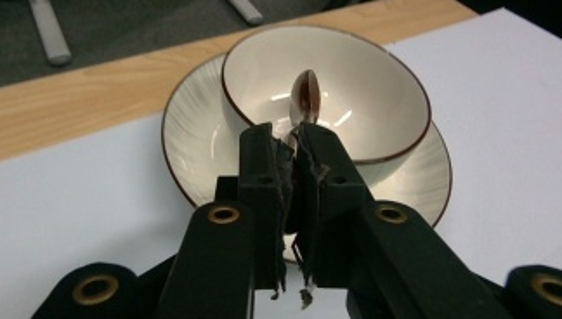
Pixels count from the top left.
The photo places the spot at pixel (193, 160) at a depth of 223 mm.
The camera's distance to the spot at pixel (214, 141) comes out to 244 mm.
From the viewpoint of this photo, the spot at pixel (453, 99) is 343 mm away.
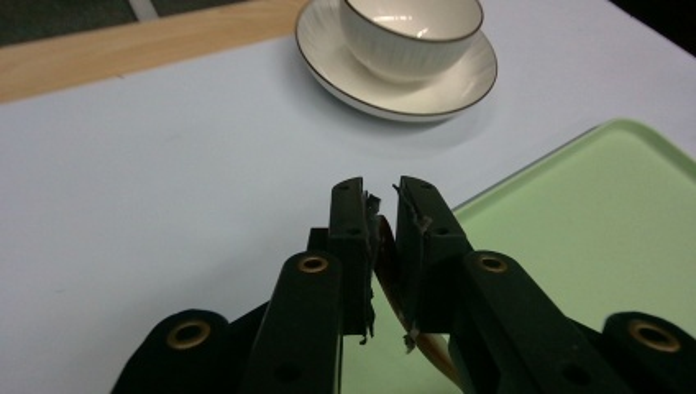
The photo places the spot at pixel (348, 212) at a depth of 89 mm.
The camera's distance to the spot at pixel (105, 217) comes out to 219 mm.
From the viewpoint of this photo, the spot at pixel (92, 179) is 231 mm away.
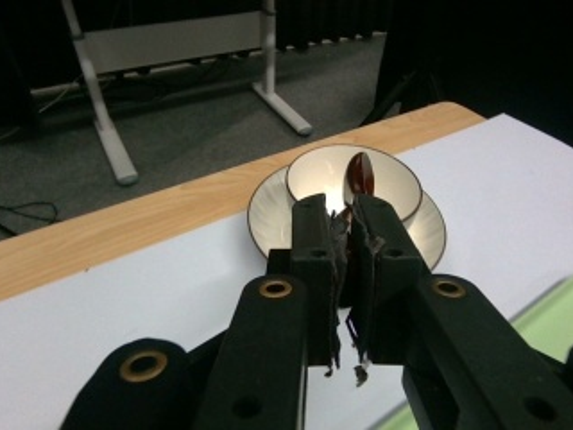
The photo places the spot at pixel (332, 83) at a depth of 2155 mm.
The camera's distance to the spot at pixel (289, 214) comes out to 381 mm.
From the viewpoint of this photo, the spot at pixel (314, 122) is 1814 mm away.
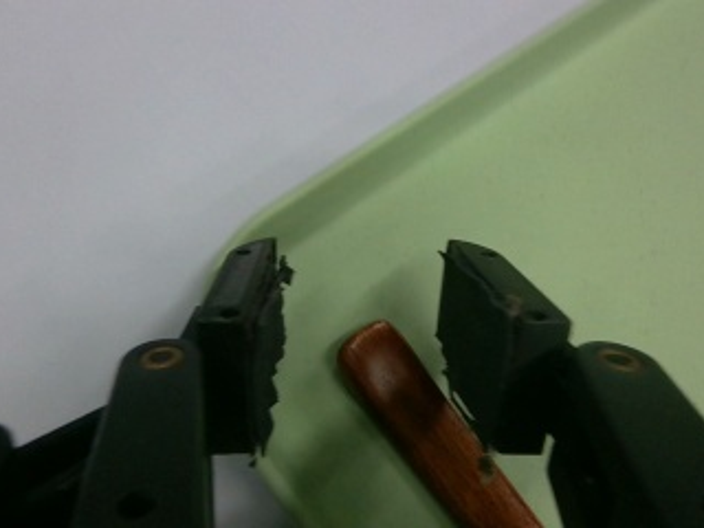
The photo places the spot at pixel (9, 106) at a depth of 142 mm.
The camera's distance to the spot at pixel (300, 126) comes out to 146 mm.
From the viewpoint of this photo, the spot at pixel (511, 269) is 89 mm away.
